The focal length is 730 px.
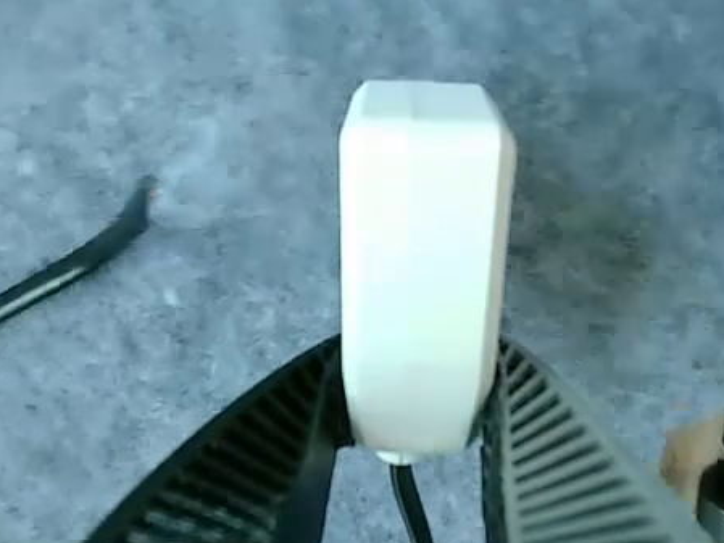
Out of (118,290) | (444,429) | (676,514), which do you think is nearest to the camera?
(676,514)

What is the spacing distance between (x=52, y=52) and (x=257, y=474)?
83mm

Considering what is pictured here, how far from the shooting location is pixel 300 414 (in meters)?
0.11

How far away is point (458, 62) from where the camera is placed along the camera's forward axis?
122 mm

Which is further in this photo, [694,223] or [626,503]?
[694,223]

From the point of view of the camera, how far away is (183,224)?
0.14 m

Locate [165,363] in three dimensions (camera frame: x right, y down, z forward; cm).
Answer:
(-4.0, 1.9, 15.4)

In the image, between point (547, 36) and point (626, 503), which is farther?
point (547, 36)

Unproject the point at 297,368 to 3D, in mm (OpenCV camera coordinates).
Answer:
(-10, 15, 117)

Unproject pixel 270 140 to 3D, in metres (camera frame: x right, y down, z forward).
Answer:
(-0.016, -0.023, 0.132)

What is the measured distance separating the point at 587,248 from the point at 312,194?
5.2cm

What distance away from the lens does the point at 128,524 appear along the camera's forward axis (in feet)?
0.28

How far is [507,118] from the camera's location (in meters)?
0.12

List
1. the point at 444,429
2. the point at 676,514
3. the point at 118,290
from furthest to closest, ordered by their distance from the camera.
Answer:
the point at 118,290 → the point at 444,429 → the point at 676,514

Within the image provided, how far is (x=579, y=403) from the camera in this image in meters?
0.10

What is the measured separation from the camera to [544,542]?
0.08 metres

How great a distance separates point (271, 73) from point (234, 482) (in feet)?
0.23

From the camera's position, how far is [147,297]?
5.83 inches

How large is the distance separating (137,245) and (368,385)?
0.06 meters

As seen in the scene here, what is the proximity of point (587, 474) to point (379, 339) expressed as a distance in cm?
3.5

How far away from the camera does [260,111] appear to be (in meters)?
0.13
